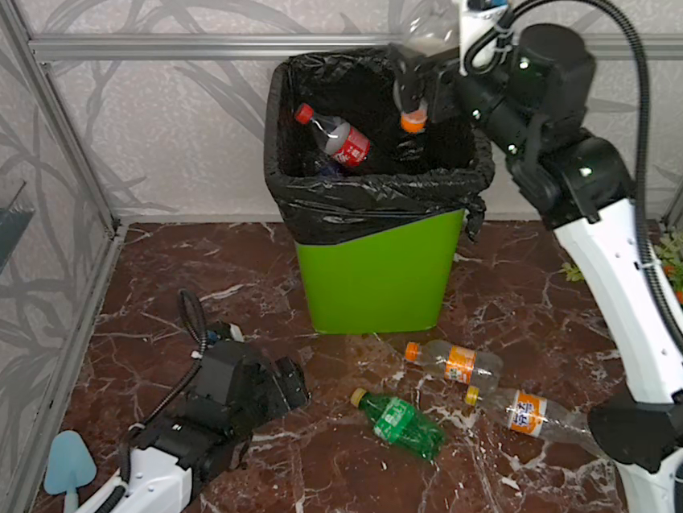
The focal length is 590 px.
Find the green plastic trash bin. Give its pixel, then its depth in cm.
(394, 279), 95.7 cm
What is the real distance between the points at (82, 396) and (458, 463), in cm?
62.7
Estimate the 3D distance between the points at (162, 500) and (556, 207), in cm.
45.3
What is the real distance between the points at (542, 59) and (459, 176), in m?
0.272
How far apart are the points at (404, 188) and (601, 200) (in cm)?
28.2
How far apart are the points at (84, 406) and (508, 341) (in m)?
0.731
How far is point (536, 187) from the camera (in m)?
0.531
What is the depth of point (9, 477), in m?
0.939
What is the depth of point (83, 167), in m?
1.136
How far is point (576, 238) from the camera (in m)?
0.542
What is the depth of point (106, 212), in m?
1.253
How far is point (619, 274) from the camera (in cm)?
52.2
